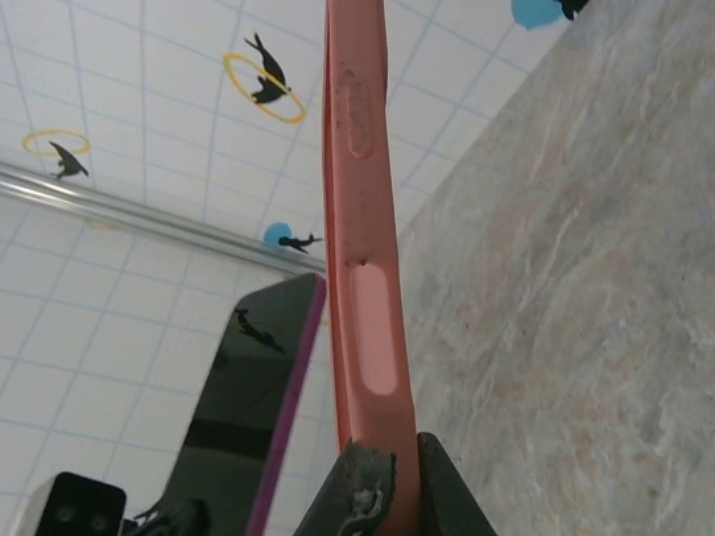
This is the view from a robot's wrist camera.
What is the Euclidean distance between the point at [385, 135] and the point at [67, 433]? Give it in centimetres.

That's roughly 73.8 centimeters.

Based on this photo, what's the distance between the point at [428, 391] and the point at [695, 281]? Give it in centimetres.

~30.1 centimeters

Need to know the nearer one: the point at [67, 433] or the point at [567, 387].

Should be the point at [567, 387].

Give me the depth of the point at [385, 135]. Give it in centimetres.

9.7 centimeters, roughly.

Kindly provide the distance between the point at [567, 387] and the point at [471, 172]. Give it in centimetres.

About 31.2 centimeters, straight-line.

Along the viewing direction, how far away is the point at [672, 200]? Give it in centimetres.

Its depth is about 26.9 centimeters.

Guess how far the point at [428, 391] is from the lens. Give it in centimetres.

Estimated at 50.1 centimeters.

